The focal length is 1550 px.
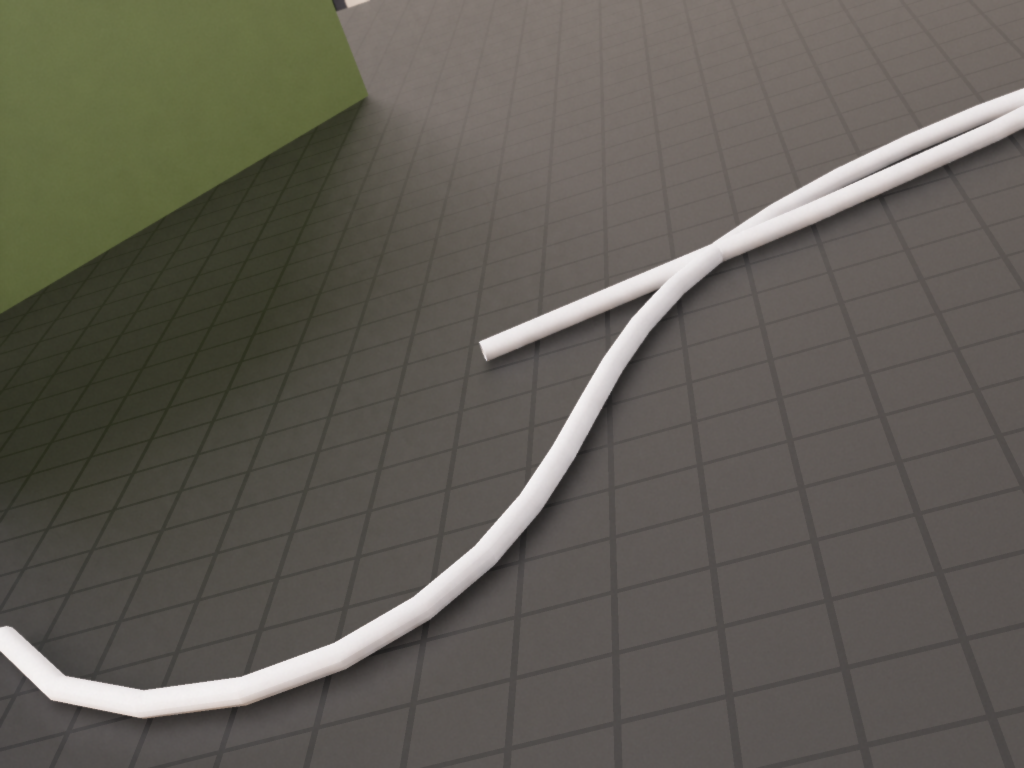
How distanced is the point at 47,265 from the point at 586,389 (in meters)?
0.224

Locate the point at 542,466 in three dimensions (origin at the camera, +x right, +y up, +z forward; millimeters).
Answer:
(4, -12, 226)

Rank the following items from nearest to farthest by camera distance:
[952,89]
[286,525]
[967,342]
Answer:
[967,342]
[286,525]
[952,89]

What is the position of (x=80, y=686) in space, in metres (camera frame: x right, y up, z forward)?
(-0.060, -0.042, 0.215)

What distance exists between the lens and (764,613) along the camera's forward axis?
0.183 metres

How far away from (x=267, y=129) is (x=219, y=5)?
3.9 cm

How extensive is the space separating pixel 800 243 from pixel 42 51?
9.15 inches

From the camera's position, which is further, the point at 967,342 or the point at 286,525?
the point at 286,525

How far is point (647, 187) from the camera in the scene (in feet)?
1.076

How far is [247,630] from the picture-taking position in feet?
0.723

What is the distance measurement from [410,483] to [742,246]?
78 mm

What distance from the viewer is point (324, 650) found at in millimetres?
202

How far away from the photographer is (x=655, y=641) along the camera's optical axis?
186 millimetres

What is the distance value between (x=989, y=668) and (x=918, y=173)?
0.140 metres

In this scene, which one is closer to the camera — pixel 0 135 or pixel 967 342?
pixel 967 342

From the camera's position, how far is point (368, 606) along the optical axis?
215 mm

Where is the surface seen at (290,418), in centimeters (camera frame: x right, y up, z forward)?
(-4.0, -0.6, 28.3)

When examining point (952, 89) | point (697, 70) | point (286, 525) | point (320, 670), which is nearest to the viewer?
point (320, 670)

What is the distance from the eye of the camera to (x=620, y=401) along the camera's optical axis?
0.245 meters

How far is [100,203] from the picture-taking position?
1.404 feet

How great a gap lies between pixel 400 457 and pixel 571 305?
0.147ft

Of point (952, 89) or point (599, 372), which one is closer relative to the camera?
point (599, 372)

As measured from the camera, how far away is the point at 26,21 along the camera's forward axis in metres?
0.409
